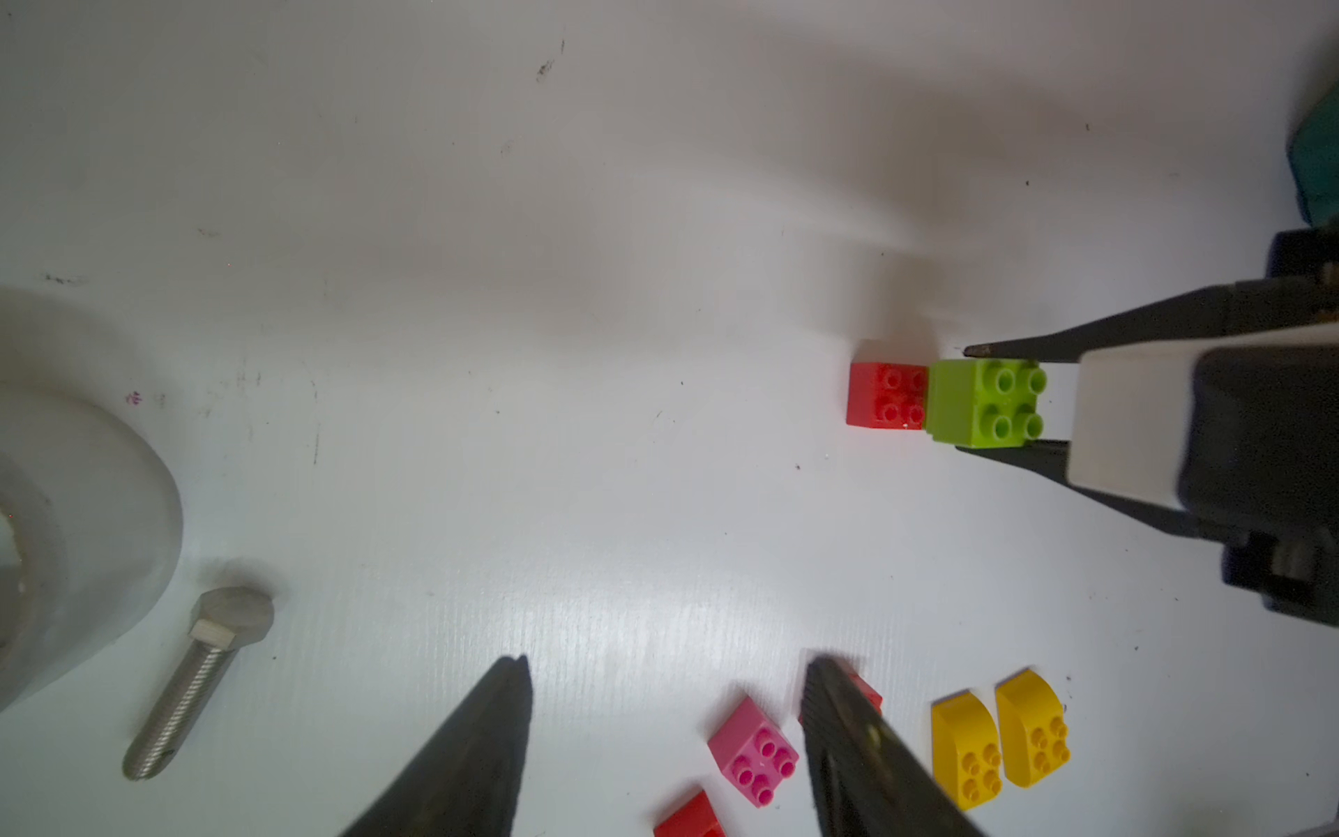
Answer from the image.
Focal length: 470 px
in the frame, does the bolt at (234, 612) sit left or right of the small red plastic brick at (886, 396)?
Left.
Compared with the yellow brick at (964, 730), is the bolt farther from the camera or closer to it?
Closer.
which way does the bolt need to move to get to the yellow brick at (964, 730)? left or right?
Right.
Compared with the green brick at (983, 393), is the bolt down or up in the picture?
Down.
